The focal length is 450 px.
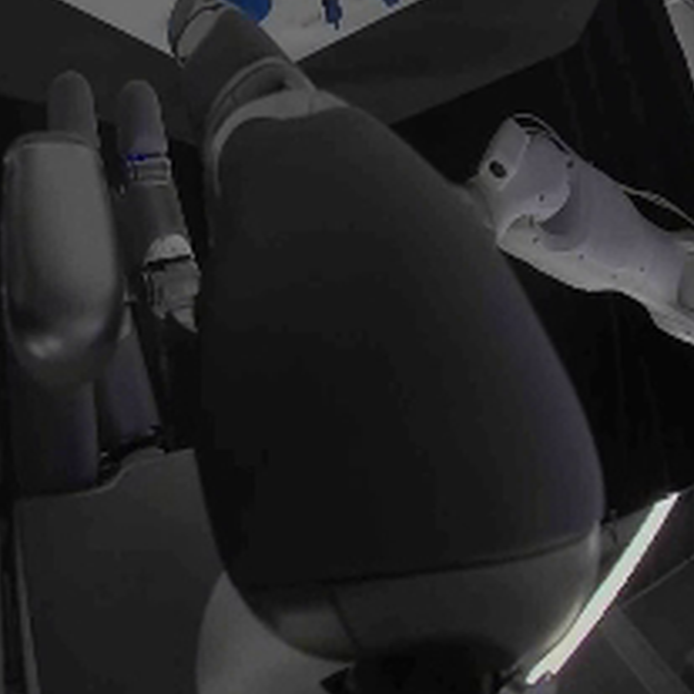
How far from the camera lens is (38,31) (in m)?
0.22

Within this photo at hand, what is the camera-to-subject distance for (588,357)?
125.0 cm

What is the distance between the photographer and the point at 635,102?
1.19 meters

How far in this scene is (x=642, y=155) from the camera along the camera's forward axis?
1212mm

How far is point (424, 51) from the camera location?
0.50 metres

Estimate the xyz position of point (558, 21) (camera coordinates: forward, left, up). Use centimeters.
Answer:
(54.2, -32.1, 33.9)

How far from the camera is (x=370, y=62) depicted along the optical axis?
1.535 ft

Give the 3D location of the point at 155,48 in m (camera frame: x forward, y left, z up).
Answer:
(0.301, 0.151, 0.189)

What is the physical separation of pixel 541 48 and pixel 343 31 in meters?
0.44

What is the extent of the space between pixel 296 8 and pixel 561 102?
124.6cm

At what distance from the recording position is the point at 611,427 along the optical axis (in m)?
1.29

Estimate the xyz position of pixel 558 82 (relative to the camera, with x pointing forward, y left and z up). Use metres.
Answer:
(1.256, -0.697, 0.609)

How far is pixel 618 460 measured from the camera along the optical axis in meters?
1.30

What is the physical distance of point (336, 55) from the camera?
424 millimetres

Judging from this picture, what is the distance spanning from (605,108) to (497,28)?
983 millimetres
